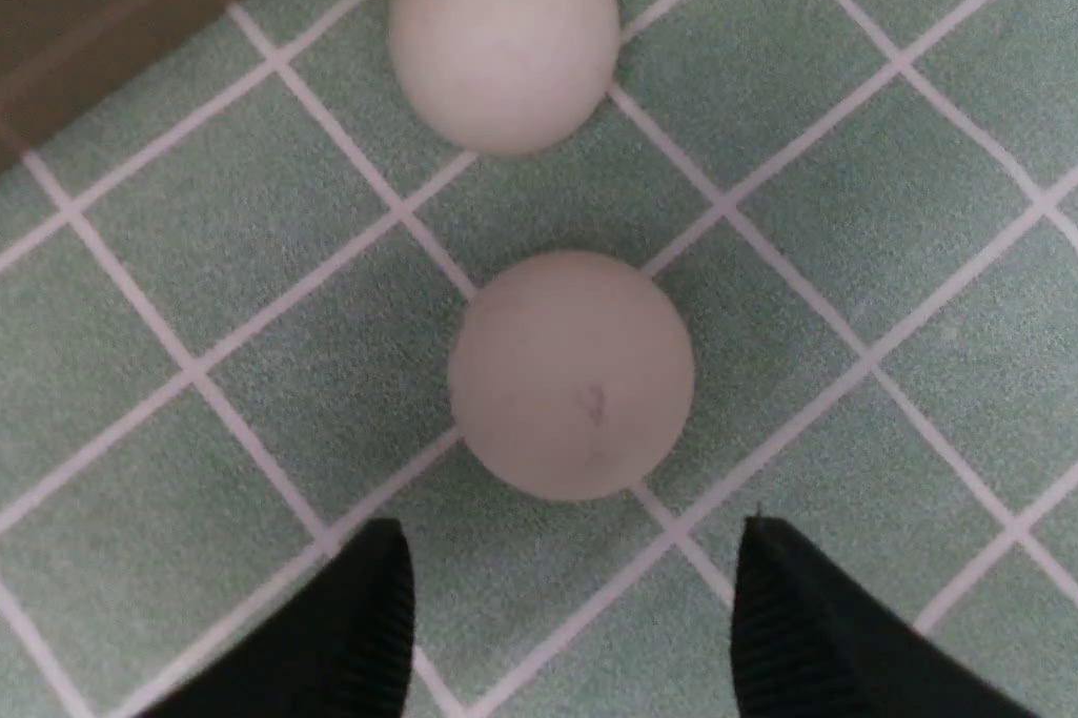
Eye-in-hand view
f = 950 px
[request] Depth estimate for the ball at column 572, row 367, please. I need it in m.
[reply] That's 0.133 m.
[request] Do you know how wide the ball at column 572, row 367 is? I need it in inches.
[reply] roughly 1.4 in
